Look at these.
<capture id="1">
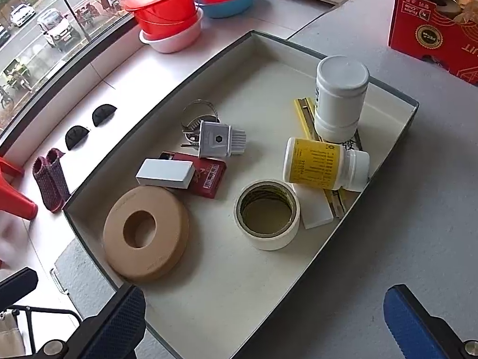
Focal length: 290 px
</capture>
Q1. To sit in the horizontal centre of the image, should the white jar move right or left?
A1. Left.

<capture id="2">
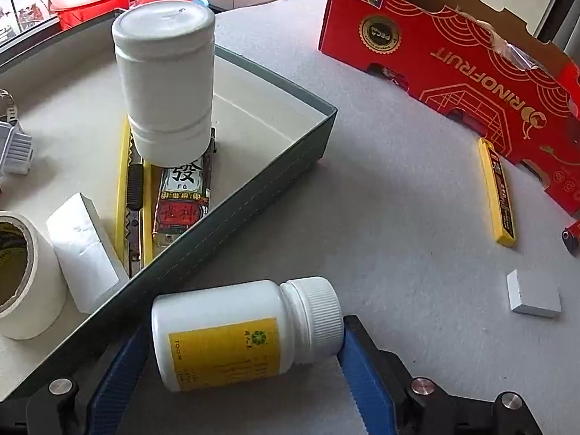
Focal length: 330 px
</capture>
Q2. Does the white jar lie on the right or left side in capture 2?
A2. Left.

